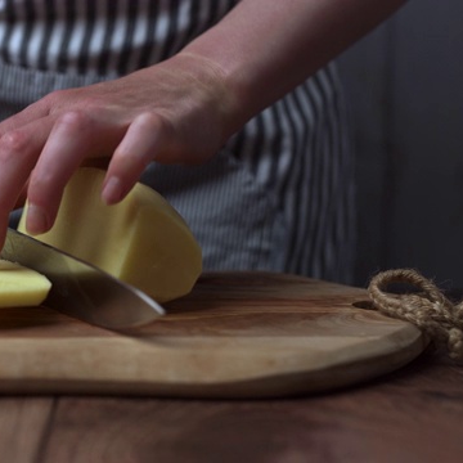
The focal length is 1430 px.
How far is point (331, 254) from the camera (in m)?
1.100
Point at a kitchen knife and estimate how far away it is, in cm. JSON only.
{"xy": [79, 286], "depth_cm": 74.3}
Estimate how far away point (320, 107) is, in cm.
107.3
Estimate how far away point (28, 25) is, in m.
1.036
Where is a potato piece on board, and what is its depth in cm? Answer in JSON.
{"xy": [126, 237], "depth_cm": 78.5}
